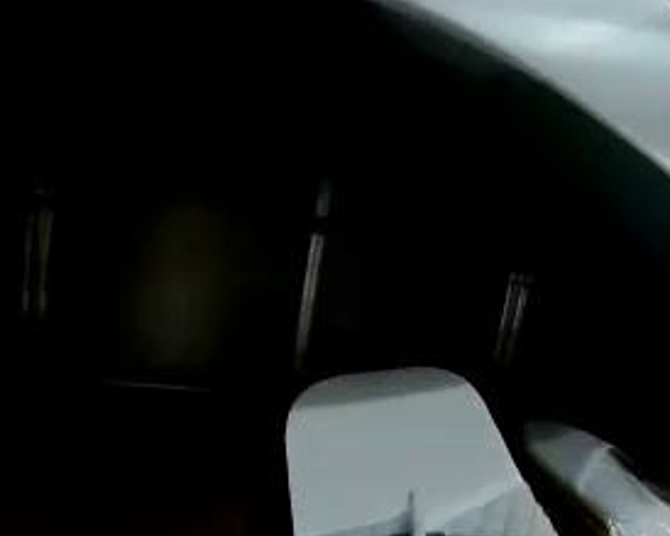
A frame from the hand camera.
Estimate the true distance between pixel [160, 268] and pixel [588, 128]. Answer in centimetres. Approximately 47 centimetres.
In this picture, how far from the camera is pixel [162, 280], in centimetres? About 47 centimetres from the camera.
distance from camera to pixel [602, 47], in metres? Pixel [602, 47] sits about 0.10 metres away.
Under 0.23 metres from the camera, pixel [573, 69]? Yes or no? yes
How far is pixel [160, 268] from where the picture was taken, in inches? I'd say 19 inches.
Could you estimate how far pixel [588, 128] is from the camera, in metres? Maybe 0.11 metres.
